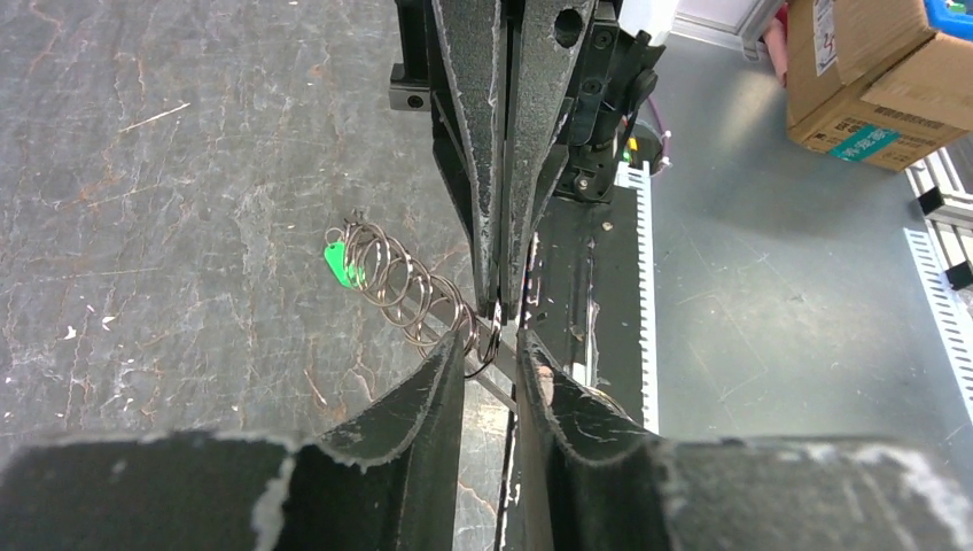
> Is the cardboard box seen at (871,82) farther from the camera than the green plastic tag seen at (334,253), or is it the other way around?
the cardboard box
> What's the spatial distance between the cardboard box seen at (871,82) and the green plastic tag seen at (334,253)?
approx. 589mm
